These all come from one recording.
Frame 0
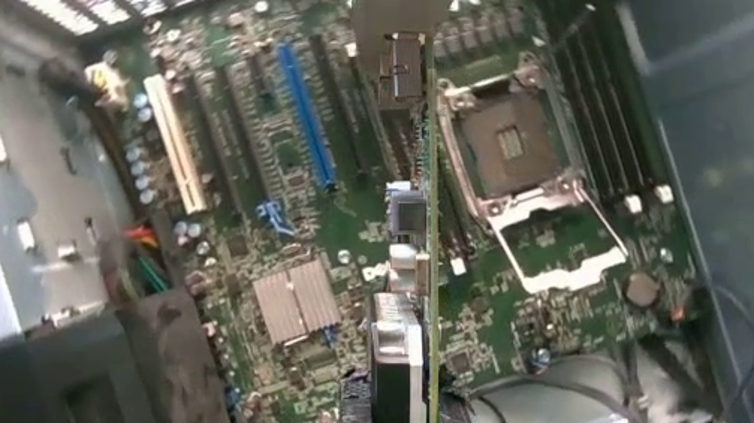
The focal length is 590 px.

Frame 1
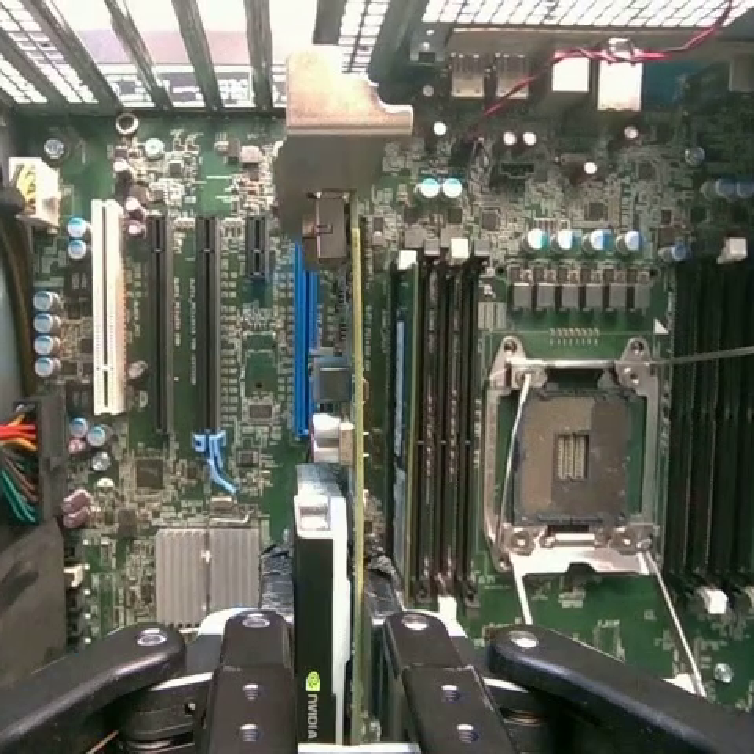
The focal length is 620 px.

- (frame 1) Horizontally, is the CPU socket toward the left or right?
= right
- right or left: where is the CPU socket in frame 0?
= right
